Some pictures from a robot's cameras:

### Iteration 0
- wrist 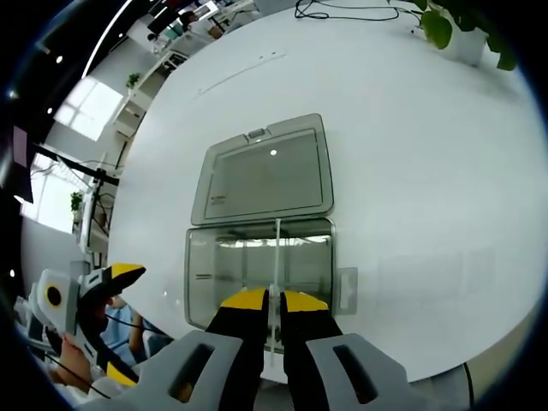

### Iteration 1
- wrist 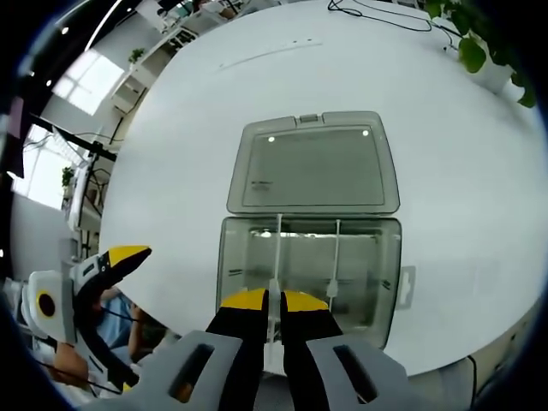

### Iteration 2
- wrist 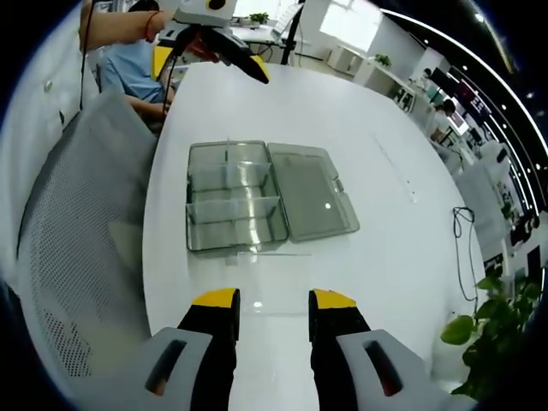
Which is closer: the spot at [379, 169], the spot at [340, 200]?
In this photo, of the spot at [379, 169] and the spot at [340, 200], the one closer to the camera is the spot at [340, 200].

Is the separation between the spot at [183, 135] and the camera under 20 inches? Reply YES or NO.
YES

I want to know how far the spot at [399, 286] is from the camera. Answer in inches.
The spot at [399, 286] has a depth from the camera of 9.9 inches.

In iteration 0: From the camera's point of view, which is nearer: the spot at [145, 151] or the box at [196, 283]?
Of the spot at [145, 151] and the box at [196, 283], nearest the camera position is the box at [196, 283].

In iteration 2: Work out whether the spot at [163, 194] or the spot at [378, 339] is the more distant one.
Of the spot at [163, 194] and the spot at [378, 339], the one with the larger depth is the spot at [163, 194].

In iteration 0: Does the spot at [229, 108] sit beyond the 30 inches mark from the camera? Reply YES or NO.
NO

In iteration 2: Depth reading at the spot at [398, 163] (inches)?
The spot at [398, 163] lies at roughly 17.3 inches from the camera.

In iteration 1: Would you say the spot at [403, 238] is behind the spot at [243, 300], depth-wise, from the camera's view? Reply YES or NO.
YES

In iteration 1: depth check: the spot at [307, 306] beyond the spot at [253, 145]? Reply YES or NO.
NO

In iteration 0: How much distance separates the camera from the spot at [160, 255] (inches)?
The spot at [160, 255] sits 11.2 inches from the camera.

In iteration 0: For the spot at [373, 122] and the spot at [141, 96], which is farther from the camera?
Of the pair the spot at [373, 122] and the spot at [141, 96], the one farther out is the spot at [141, 96].

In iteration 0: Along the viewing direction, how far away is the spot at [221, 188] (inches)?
The camera is separated from the spot at [221, 188] by 8.4 inches.

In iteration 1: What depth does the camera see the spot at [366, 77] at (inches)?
Looking through the camera, the spot at [366, 77] is about 7.9 inches away.

